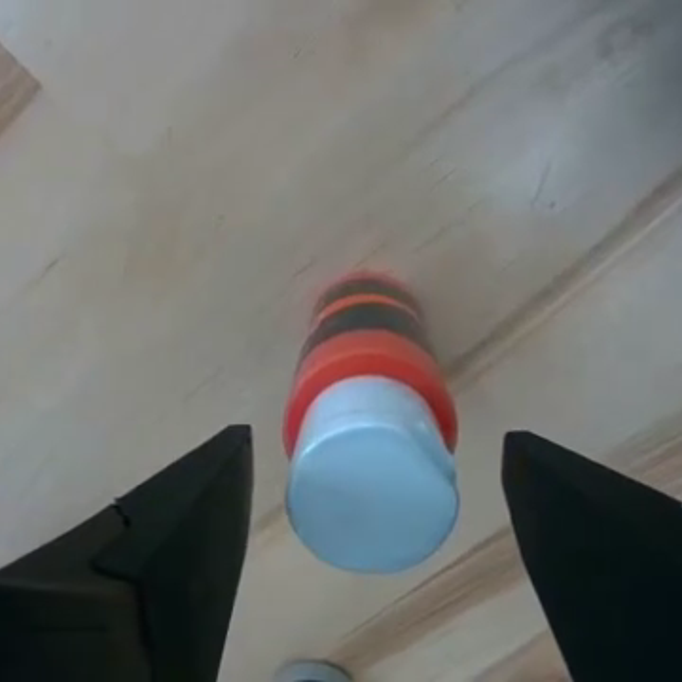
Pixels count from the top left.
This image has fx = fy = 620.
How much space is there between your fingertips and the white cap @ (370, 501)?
About 2 cm.
